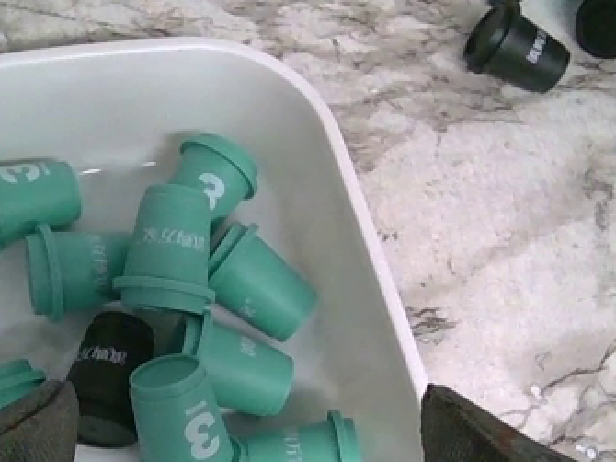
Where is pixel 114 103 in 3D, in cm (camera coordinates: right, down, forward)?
(-7.4, -4.8, 27.8)

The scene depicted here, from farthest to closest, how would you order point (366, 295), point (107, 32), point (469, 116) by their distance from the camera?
point (469, 116) → point (107, 32) → point (366, 295)

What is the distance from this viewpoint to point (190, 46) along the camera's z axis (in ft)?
0.88

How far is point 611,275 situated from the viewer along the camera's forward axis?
1.134 feet

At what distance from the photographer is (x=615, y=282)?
0.34 metres

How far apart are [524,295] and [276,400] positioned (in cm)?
13.5

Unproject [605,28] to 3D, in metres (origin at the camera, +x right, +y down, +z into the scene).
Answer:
(0.152, -0.103, 0.393)

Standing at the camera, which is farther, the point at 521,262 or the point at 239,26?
the point at 239,26

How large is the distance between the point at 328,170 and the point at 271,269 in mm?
42

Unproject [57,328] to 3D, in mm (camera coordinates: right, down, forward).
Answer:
(-96, 37, 269)

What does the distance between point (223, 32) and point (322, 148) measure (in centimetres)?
12.3

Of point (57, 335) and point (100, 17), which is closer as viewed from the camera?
point (57, 335)

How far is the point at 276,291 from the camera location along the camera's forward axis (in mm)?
269

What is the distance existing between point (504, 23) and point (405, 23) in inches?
2.09

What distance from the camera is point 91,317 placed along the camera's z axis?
27.4cm

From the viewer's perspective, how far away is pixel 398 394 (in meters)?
0.23

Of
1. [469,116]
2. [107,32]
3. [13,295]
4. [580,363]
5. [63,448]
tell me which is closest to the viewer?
[63,448]

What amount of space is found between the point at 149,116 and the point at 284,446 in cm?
13.9

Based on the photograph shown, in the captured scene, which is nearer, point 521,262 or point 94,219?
point 94,219

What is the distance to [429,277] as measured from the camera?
1.060 feet

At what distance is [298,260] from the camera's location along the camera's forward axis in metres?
0.30

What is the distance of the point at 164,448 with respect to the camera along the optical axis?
21.8 centimetres

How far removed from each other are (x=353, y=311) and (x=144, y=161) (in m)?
0.11
